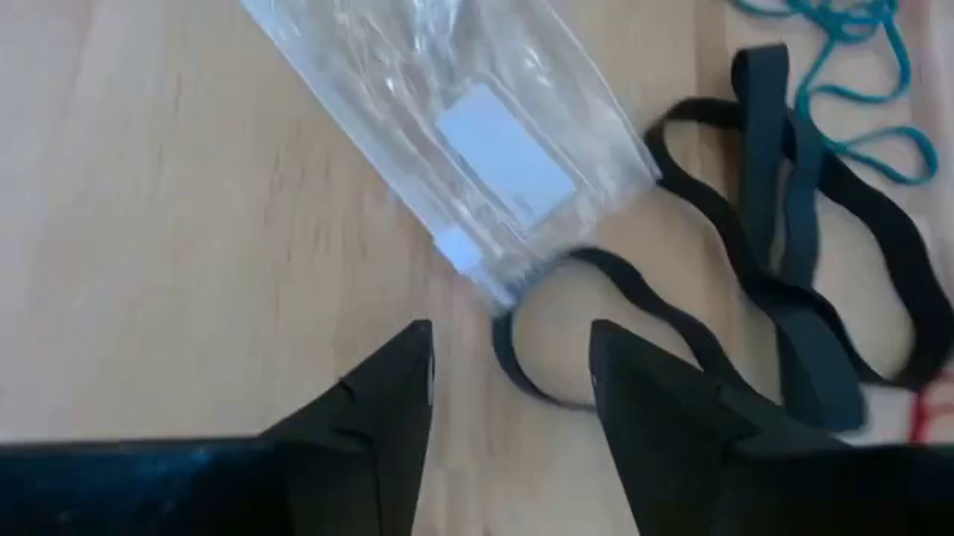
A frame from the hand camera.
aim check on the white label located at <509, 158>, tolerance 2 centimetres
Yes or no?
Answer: No
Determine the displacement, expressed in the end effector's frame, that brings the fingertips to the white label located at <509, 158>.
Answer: Right 0.1 centimetres, then up 3.0 centimetres, then forward 8.3 centimetres
